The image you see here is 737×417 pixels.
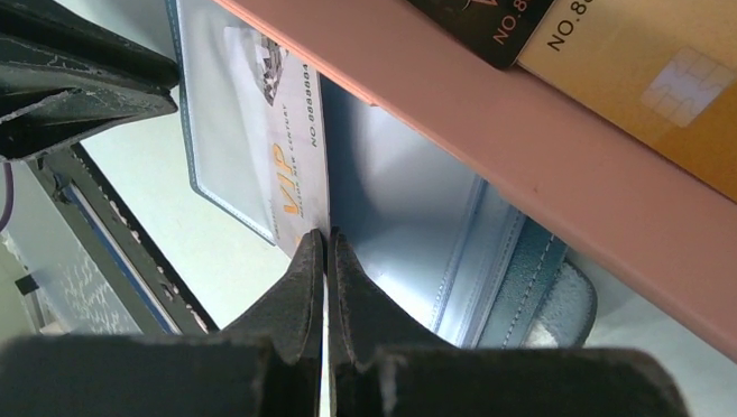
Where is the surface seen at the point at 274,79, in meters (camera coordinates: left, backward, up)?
(0.029, -0.144, 0.039)

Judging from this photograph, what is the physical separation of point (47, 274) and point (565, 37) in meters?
0.716

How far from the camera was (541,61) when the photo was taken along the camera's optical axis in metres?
0.092

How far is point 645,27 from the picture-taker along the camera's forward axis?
0.261 ft

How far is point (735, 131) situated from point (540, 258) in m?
0.052

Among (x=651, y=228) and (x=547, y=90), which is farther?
(x=547, y=90)

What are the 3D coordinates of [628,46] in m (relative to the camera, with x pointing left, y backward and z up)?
(-0.043, -0.082, 0.027)

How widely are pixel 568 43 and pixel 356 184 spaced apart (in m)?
0.078

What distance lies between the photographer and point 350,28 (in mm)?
94

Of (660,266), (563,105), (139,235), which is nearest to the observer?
(660,266)

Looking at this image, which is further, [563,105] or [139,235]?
[139,235]

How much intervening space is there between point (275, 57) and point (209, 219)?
124 millimetres

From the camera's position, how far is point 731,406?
111 mm

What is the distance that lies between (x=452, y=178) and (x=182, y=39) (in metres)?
0.113

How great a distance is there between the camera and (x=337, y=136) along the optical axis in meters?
0.147

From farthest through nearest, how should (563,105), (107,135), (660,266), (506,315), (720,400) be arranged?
(107,135)
(506,315)
(720,400)
(563,105)
(660,266)

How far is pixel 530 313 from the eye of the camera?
5.25 inches

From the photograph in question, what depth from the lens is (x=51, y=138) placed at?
19.5cm

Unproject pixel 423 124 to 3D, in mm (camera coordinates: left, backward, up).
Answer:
(-9, -77, 13)

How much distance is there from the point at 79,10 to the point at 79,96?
0.093 metres

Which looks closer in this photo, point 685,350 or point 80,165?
point 685,350

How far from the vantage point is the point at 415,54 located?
0.093 metres

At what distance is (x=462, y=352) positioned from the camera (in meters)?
0.034
